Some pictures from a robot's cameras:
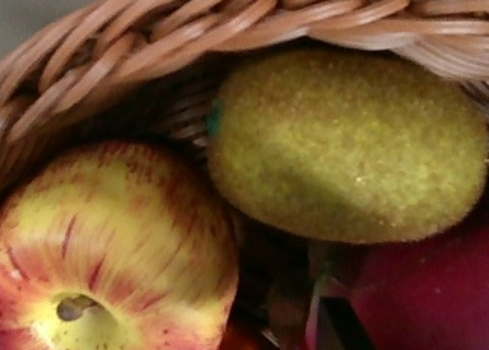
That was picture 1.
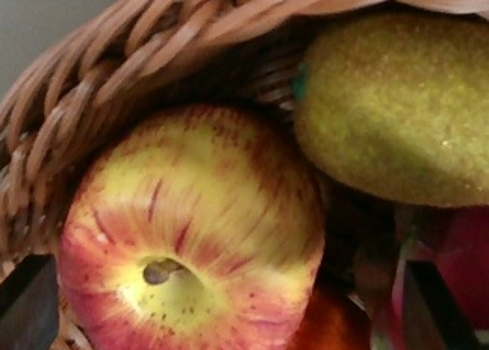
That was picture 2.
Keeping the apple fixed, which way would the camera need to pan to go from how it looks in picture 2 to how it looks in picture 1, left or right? right
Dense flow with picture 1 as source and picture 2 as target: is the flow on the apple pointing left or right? right
